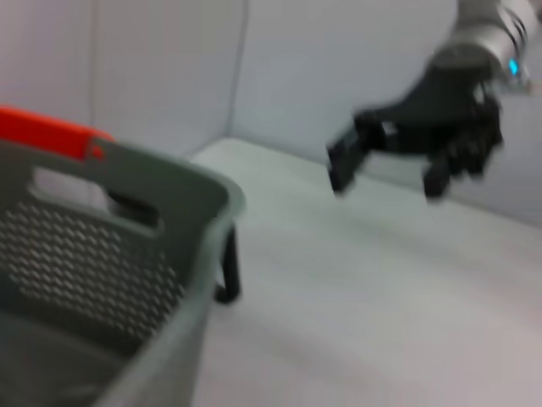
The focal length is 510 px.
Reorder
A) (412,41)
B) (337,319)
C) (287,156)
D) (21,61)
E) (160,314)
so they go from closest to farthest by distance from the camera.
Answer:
(160,314)
(21,61)
(337,319)
(412,41)
(287,156)

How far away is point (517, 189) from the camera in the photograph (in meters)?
0.789

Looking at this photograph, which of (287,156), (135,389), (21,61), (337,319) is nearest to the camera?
(135,389)

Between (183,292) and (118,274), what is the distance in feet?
0.192

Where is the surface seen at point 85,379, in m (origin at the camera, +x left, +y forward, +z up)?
(0.141, 0.410, -0.136)

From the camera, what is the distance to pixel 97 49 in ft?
1.774

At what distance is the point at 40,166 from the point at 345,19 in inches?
21.86

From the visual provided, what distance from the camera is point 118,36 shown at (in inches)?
22.14

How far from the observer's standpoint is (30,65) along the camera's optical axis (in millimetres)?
465

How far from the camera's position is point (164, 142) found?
2.385 feet

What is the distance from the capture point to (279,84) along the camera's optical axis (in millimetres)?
870

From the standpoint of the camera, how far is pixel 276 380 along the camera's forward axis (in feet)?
1.451

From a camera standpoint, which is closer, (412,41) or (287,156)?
(412,41)

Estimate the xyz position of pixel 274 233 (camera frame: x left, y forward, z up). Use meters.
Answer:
(-0.012, 0.657, -0.034)

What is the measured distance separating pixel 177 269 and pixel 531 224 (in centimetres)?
63.7

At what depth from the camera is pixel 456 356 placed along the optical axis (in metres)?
0.507

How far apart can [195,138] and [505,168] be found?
47.4 cm

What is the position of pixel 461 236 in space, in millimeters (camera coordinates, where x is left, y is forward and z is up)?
(-277, 733, -41)

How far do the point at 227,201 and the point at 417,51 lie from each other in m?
0.557

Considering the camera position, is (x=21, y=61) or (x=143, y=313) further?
(x=21, y=61)

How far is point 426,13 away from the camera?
2.433 feet

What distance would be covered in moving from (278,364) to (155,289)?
13.9cm

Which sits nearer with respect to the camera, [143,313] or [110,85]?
[143,313]
